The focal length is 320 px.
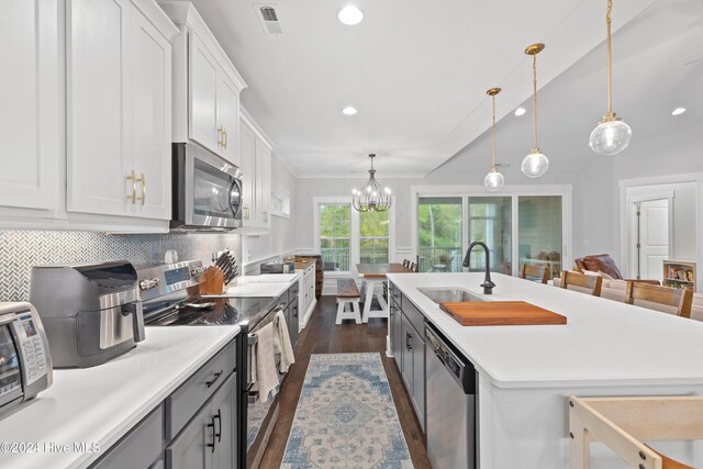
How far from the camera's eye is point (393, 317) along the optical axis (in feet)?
10.3

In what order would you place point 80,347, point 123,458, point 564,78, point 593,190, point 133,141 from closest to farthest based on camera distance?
1. point 123,458
2. point 80,347
3. point 133,141
4. point 564,78
5. point 593,190

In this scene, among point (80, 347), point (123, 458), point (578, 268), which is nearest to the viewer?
point (123, 458)

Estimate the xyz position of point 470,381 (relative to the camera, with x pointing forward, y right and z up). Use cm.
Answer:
(115, 44, -54)

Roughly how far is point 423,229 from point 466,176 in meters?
1.47

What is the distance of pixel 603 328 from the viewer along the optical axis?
4.61 feet

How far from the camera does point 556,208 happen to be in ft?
22.9

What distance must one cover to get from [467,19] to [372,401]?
8.94ft

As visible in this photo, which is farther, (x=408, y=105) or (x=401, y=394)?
(x=408, y=105)

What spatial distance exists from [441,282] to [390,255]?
411 cm

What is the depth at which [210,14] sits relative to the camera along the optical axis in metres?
1.84

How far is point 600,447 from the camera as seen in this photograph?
0.98 m

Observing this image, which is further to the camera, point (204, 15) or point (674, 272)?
point (674, 272)

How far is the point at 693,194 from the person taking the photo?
4734 mm

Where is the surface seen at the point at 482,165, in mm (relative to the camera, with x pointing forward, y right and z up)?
(6594, 2739, 1444)

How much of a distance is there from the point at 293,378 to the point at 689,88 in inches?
235

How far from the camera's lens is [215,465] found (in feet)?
4.17

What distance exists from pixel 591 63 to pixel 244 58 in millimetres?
3706

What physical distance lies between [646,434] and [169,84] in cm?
222

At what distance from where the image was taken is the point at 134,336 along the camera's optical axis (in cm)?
118

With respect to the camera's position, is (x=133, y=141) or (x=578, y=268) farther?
(x=578, y=268)

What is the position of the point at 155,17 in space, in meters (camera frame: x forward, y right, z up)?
(1.41, -0.88, 0.97)

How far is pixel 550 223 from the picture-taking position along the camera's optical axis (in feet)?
23.0
